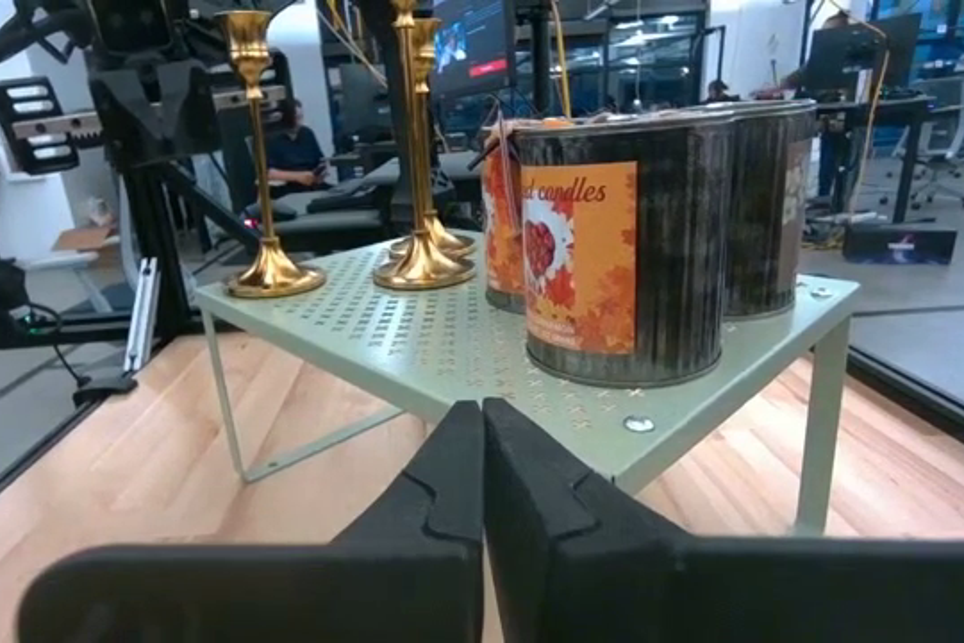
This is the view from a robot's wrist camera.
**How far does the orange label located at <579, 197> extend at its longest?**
It measures roughly 5.7 centimeters.

